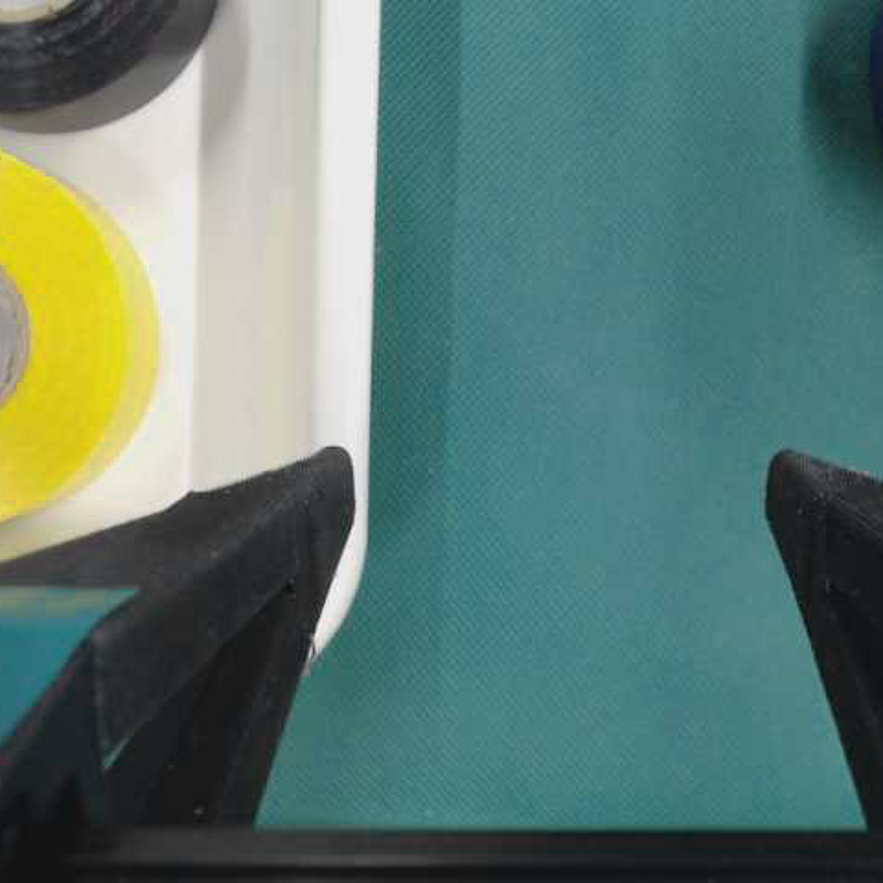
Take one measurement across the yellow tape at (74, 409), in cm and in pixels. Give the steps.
Real size ≈ 6.0 cm
Opposite edges: (57, 183), (57, 497)
Size in the image = 497 − 183 = 314 px
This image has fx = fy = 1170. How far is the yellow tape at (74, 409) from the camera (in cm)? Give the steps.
Distance from the camera = focal length × real size ÷ size in the image = 1170 × 6.0 ÷ 314 = 22.4 cm
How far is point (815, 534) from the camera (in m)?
0.142
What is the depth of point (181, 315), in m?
0.240
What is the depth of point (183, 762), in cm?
12.9
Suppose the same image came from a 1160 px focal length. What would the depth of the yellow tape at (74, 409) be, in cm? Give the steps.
Distance from the camera = focal length × real size ÷ size in the image = 1160 × 6.0 ÷ 314 = 22.2 cm
